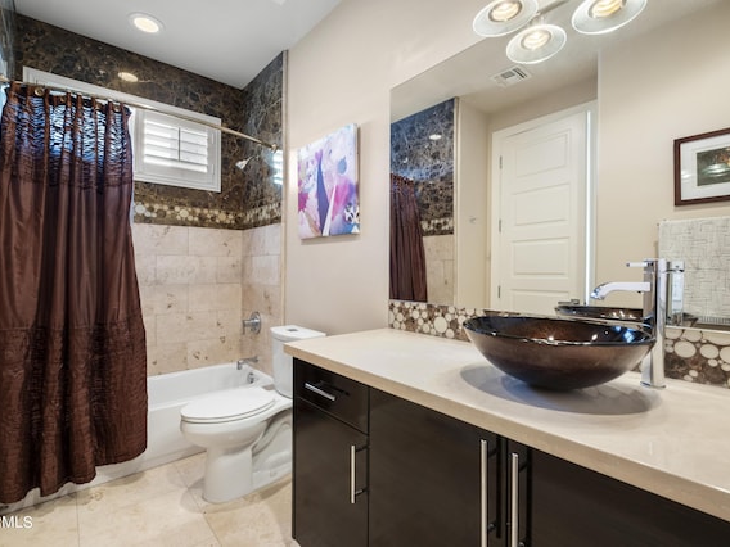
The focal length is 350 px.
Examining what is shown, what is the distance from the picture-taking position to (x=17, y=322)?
1.55 metres

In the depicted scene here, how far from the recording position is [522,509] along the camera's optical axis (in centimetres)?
71

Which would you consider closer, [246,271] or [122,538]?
[122,538]

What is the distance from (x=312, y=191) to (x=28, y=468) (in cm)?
200

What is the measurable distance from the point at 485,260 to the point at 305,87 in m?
1.70

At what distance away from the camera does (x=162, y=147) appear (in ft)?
8.38

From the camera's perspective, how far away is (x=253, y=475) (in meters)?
1.86

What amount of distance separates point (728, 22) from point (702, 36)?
49 millimetres

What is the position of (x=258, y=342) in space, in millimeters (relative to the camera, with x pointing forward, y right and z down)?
(2673, -831, 534)

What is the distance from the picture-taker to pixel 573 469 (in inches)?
25.3

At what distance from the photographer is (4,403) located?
4.93 ft

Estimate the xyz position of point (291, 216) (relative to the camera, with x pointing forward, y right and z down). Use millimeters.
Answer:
(2362, -512, -393)

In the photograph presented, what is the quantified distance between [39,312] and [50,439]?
0.62 meters

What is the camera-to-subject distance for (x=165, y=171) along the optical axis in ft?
8.43

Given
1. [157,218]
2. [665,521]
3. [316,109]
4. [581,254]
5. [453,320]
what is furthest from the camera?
[157,218]

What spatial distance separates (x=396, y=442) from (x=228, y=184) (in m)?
2.62

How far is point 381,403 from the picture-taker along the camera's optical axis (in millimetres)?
1013

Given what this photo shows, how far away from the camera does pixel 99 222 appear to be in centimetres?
188

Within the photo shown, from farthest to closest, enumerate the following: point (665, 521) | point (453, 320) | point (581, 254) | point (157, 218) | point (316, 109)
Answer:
1. point (157, 218)
2. point (316, 109)
3. point (453, 320)
4. point (581, 254)
5. point (665, 521)

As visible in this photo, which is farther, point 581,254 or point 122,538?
point 122,538

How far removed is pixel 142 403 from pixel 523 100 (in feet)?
7.76

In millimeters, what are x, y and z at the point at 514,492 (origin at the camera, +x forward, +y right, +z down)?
(717, 302, 444)

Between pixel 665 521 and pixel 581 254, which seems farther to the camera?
pixel 581 254
